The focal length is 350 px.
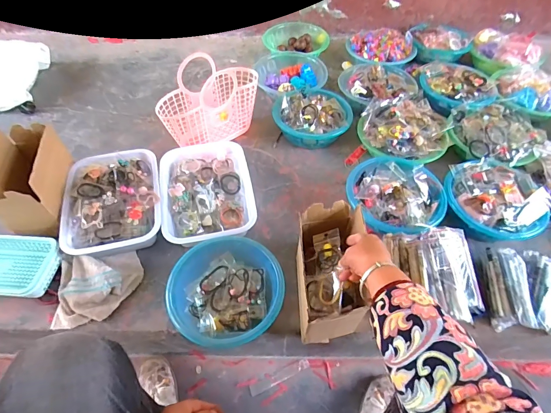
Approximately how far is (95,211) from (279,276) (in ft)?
1.402

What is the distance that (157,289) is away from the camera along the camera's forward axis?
29.56 inches

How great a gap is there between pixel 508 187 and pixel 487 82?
43.4cm

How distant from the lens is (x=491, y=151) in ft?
3.041

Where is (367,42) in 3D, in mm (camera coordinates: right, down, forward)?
(325, -581, 1233)

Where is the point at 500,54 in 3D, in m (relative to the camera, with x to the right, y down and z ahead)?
(0.781, -0.528, 1.214)

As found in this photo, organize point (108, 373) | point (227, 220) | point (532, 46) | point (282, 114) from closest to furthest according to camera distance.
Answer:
1. point (108, 373)
2. point (227, 220)
3. point (282, 114)
4. point (532, 46)

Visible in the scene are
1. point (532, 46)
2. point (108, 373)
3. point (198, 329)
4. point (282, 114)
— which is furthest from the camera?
point (532, 46)

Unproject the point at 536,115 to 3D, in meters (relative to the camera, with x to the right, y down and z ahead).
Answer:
(0.796, -0.278, 1.068)

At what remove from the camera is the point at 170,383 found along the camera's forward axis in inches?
30.11

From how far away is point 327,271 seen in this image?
60.0 cm

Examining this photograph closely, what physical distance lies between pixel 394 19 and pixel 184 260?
1.281 metres

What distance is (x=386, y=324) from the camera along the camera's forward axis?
0.411 meters

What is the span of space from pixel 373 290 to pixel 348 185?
0.414 metres

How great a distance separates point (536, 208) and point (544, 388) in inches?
16.81

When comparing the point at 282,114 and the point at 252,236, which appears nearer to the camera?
the point at 252,236

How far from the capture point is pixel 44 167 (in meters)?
0.731

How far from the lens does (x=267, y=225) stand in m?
0.851

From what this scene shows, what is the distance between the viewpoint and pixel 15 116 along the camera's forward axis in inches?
42.28

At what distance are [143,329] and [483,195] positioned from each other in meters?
0.812

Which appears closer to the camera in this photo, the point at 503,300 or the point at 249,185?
the point at 503,300

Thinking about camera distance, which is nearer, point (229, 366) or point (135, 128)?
point (229, 366)

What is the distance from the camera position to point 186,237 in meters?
0.785
